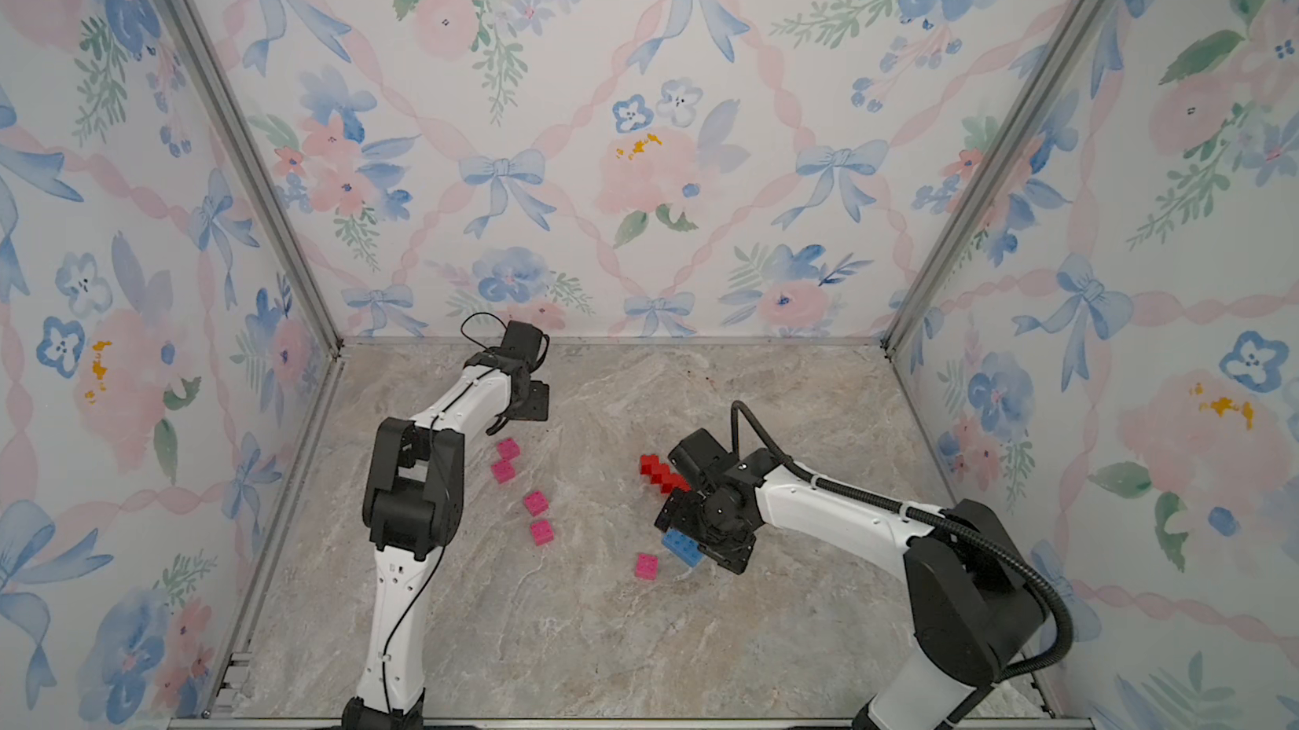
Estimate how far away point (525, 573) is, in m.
0.920
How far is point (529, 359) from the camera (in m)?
0.803
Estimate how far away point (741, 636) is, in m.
0.860
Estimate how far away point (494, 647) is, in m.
0.849
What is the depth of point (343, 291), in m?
1.178
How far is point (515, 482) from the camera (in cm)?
101.9
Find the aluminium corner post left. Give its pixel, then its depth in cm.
(321, 313), 118.3 cm
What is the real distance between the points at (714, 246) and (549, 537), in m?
0.610
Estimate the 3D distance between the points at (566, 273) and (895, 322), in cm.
69.0
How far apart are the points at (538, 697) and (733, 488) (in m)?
0.413
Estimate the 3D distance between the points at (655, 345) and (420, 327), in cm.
49.9
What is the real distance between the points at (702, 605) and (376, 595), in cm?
48.8
